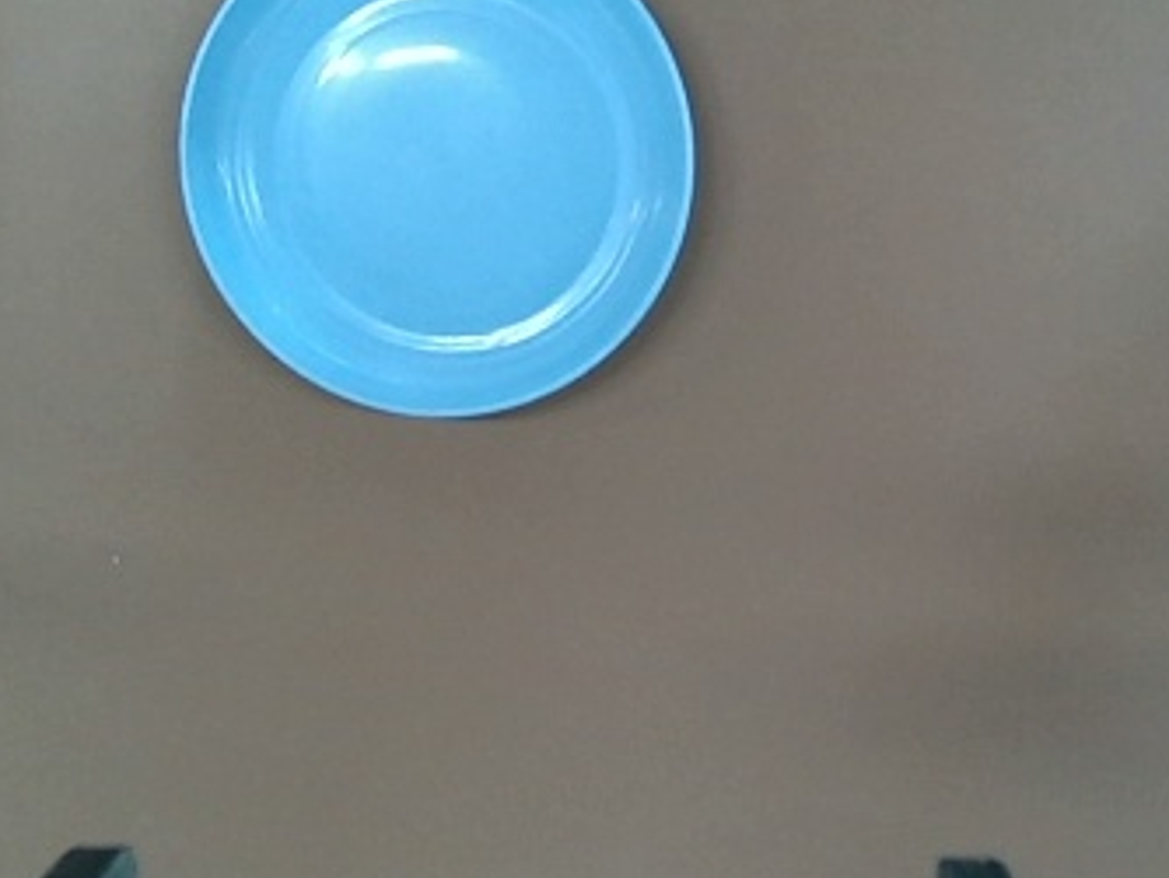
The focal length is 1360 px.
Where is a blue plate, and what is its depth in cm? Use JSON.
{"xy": [442, 159], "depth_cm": 54.1}
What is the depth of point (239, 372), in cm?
56.3
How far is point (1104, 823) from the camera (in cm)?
58.9
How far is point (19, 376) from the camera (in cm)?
56.5
